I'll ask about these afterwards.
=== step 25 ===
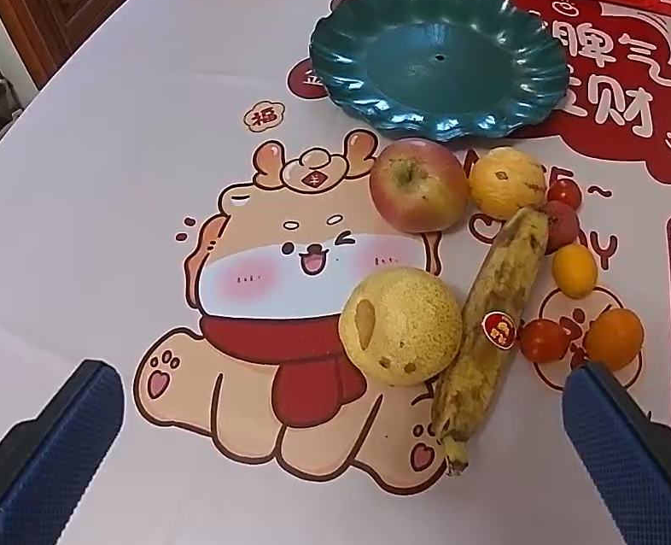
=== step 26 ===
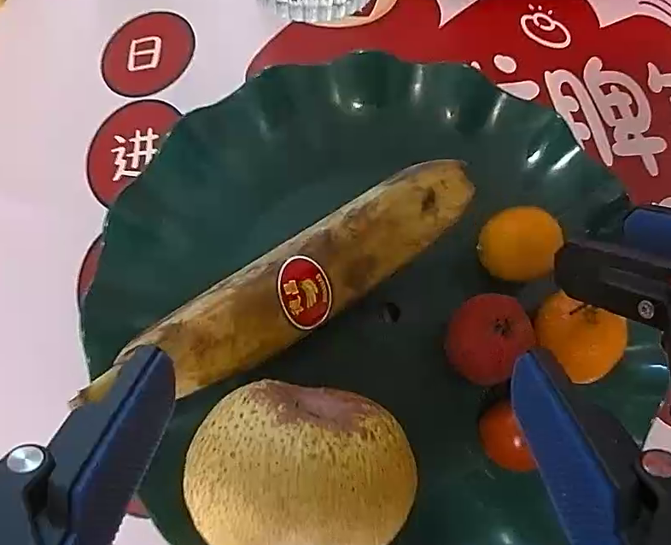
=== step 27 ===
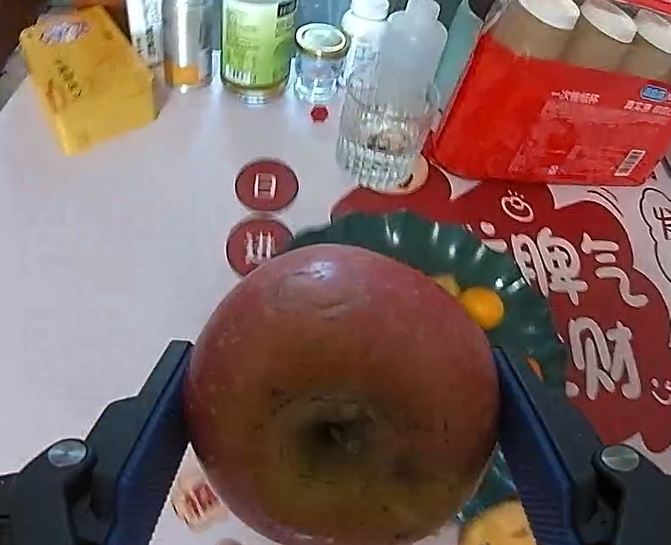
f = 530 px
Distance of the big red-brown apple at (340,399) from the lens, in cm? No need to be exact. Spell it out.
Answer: Nine centimetres
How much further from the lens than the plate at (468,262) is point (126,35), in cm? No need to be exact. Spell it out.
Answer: Ten centimetres
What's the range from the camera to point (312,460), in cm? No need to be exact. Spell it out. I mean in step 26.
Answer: Thirteen centimetres
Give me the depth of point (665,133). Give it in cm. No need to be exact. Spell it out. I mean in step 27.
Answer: Forty-five centimetres
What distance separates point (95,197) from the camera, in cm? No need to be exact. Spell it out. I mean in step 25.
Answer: Forty-one centimetres
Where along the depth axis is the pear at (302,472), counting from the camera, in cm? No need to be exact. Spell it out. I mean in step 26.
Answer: Thirteen centimetres
